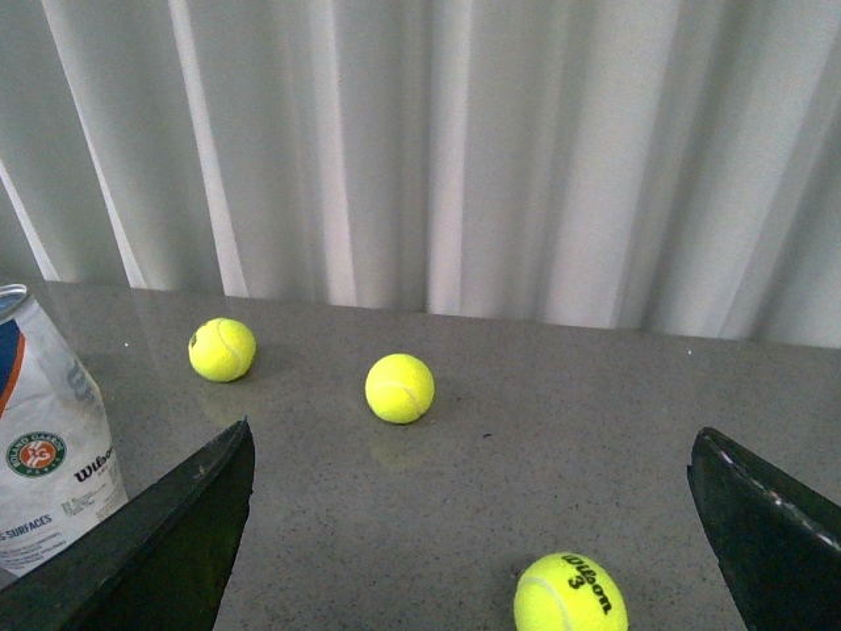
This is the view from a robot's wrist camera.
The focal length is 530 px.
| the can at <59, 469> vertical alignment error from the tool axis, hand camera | down: 0.140 m |
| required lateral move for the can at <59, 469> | left |
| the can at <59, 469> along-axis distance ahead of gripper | 0.126 m |
